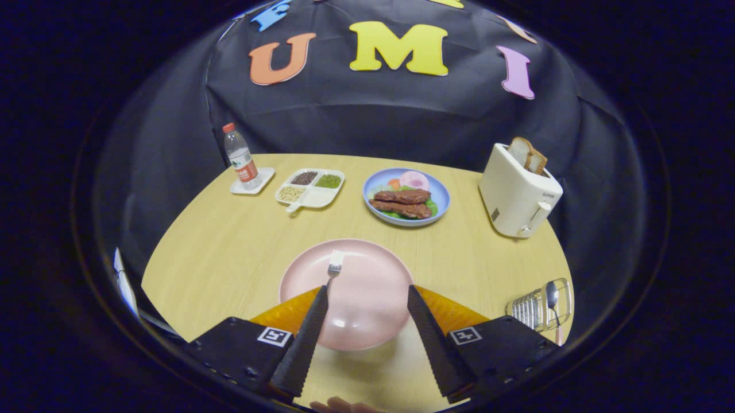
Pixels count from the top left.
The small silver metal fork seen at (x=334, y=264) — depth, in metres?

around 0.297 metres

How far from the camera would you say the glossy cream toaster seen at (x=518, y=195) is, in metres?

around 0.280 metres

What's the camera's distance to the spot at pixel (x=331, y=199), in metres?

around 0.414 metres

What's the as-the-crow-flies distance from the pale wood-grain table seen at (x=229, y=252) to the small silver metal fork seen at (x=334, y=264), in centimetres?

around 24.5 centimetres

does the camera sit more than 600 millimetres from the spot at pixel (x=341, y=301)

no

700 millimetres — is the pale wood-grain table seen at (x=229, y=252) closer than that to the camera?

yes

